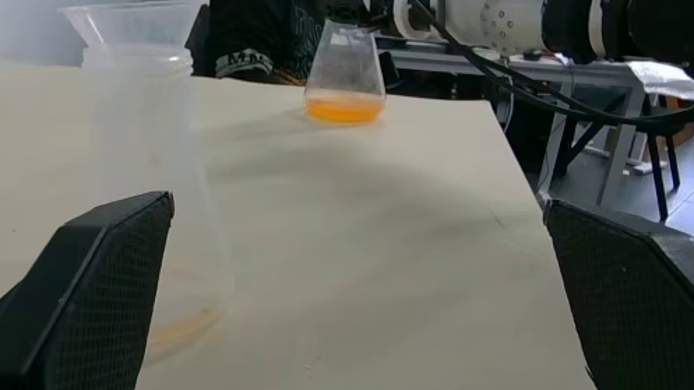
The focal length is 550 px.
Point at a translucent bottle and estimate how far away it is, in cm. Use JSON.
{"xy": [344, 85], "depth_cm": 55.6}
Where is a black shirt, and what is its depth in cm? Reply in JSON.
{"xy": [266, 6], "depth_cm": 100.2}
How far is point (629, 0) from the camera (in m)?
0.351
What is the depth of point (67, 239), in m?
0.074
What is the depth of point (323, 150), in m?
0.524
